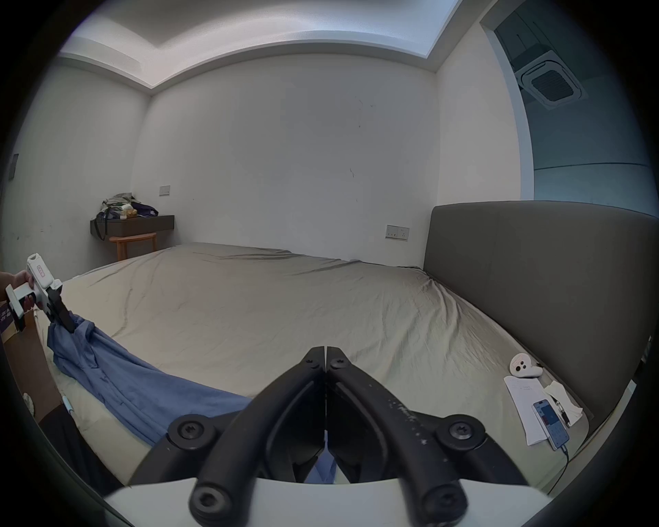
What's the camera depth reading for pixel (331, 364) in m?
~0.08 metres
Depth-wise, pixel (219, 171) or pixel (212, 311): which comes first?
pixel (212, 311)
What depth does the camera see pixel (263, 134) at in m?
~1.28 metres
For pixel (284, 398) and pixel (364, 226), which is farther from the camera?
pixel (364, 226)
